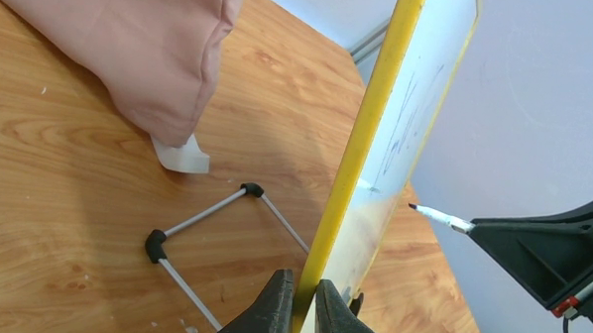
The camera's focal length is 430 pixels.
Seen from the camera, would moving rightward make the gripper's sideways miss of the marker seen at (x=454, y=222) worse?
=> no
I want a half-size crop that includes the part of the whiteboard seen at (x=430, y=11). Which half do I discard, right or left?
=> left
